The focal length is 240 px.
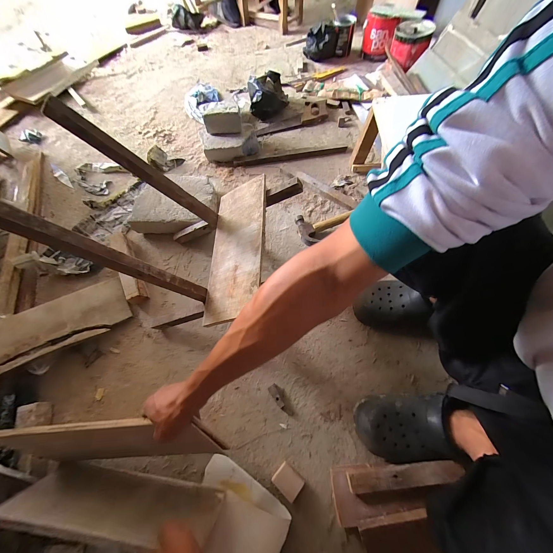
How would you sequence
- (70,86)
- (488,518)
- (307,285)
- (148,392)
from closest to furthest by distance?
(307,285) → (488,518) → (148,392) → (70,86)

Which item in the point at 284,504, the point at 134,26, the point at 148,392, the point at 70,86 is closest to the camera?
the point at 284,504

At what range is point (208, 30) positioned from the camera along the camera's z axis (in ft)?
4.597

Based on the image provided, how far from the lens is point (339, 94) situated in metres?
1.028

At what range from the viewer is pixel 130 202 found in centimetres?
82.6

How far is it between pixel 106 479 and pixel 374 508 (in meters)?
0.519

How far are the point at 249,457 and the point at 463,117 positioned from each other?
0.633 m

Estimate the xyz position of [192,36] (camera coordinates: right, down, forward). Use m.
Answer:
(-0.486, -1.384, 1.361)

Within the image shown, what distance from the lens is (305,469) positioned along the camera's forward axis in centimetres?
48.8

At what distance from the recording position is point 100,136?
41.7cm

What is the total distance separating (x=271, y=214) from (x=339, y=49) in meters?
1.153

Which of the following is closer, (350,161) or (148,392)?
(148,392)

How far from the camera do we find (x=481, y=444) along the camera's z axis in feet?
1.264

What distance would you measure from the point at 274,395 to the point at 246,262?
312 mm

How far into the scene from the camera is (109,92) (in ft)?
3.737

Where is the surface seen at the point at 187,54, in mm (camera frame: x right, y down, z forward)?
(-490, -1222, 1300)

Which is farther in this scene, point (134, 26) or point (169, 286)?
point (134, 26)

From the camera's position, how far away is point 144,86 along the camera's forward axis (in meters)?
1.121

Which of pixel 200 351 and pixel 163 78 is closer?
pixel 200 351

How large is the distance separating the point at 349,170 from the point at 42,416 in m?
1.112

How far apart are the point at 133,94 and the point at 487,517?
169.0 centimetres

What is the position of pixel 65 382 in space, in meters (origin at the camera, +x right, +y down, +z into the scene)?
(-0.527, 0.263, 0.589)

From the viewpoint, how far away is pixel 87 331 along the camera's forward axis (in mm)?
613
